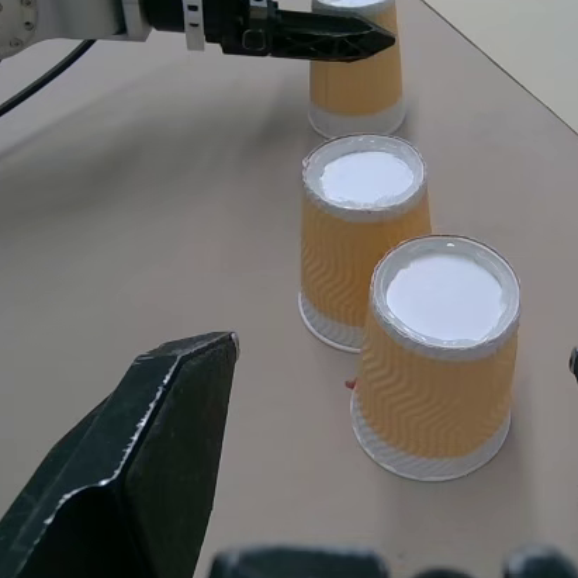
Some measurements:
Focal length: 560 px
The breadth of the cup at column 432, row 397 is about 0.057 meters.
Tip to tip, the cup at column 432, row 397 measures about 0.103 meters.
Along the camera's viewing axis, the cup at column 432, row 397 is 0.199 meters out.
